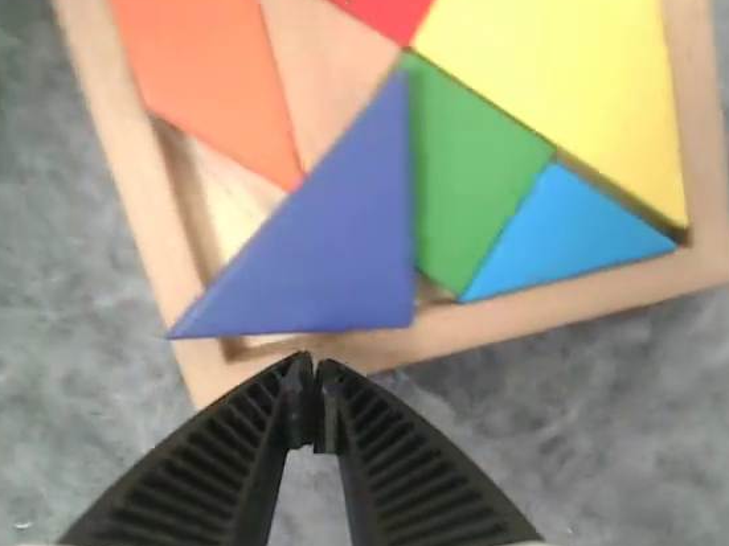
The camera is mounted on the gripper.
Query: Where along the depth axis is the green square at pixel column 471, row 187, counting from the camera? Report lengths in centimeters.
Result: 12.7
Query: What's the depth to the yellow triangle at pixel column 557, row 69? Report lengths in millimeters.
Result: 122
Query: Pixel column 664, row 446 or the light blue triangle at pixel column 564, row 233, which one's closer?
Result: light blue triangle at pixel column 564, row 233
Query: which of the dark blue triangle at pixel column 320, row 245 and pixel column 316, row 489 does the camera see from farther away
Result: pixel column 316, row 489
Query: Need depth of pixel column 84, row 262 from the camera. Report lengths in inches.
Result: 5.0
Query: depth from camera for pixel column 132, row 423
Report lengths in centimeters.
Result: 13.6
